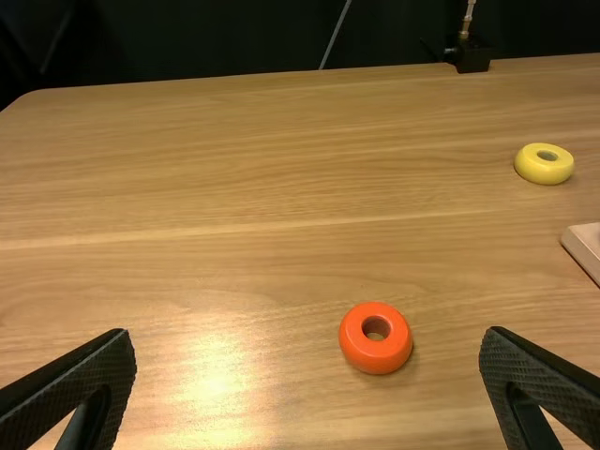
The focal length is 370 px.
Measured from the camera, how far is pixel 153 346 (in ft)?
0.769

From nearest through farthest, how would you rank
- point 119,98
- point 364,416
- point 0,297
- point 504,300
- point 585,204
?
point 364,416 → point 504,300 → point 0,297 → point 585,204 → point 119,98

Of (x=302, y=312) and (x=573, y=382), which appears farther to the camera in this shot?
(x=302, y=312)

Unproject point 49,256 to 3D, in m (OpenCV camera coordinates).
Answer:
(-0.209, 0.027, 0.299)

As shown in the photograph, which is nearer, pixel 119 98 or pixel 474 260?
pixel 474 260

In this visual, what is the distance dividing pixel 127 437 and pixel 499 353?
201mm

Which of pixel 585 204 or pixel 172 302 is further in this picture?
pixel 585 204

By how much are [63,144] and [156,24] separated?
27.4cm

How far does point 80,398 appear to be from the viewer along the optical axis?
6.3 centimetres

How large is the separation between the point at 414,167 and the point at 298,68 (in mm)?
373

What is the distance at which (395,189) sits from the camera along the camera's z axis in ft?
1.124

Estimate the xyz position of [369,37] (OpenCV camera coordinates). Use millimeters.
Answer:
(115, -319, 628)

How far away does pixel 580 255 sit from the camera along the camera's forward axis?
26.2cm

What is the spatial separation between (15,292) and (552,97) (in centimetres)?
61.3

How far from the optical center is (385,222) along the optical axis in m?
0.310

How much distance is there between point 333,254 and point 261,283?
60 millimetres

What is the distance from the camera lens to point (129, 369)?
0.079 meters

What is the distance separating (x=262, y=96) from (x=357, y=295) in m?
0.355

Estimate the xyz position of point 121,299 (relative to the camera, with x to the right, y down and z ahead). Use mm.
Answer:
(-131, 55, 263)

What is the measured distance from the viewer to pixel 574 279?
0.257m

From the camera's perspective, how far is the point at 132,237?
0.310m

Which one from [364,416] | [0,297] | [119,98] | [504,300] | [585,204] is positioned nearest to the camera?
[364,416]

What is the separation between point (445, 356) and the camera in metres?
0.220
